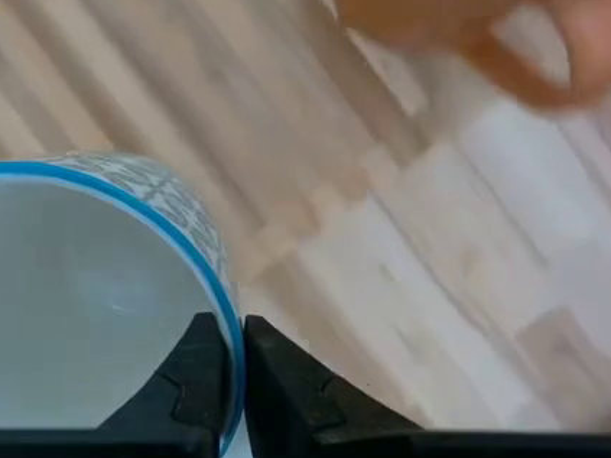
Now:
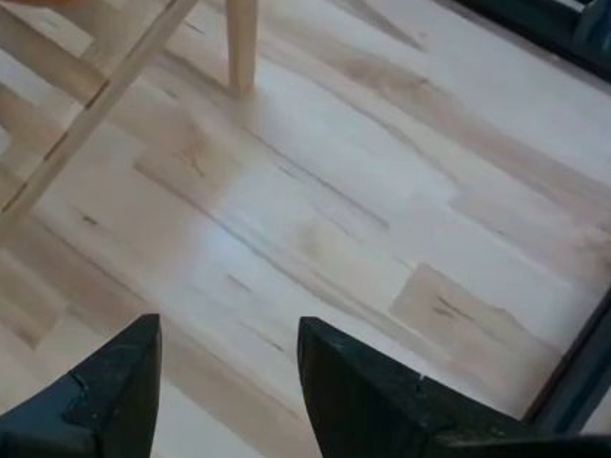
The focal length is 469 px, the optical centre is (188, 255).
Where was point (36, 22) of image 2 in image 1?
[377, 69]
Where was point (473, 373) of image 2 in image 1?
[562, 405]
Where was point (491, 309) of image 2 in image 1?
[604, 361]
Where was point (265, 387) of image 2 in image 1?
[382, 367]
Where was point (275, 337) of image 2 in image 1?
[405, 330]
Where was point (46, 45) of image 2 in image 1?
[381, 98]
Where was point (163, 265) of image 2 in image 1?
[326, 240]
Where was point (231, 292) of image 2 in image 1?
[380, 282]
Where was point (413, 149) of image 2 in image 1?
[604, 198]
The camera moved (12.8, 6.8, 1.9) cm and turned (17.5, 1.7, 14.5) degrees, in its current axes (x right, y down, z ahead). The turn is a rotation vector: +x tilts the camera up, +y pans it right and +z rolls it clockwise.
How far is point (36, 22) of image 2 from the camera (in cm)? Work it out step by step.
Match in image 1: (377, 69)
Lens distortion: small
Without the rotation = (377, 69) rotated by (-17.5, -1.7, -14.5) degrees = (316, 186)
Disparity in x = 316 - 36 = 280 px
Pixels from centre = 316 - 188 = 128 px
Depth = (focal length × move right - pixels from centre × move ahead) / disparity = (469 × 12.8 - 128 × 1.9) / 280 = (6003.2 - 243.2) / 280 = 5760 / 280 = 20.6 cm
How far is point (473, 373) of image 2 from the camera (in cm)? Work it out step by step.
Match in image 1: (562, 405)
Lens distortion: small
Without the rotation = (562, 405) rotated by (-17.5, -1.7, -14.5) degrees = (630, 462)
Disparity in x = 630 - 473 = 157 px
Pixels from centre = 630 - 188 = 442 px
Depth = (focal length × move right - pixels from centre × move ahead) / disparity = (469 × 12.8 - 442 × 1.9) / 157 = (6003.2 - 839.8) / 157 = 5163.4 / 157 = 32.9 cm
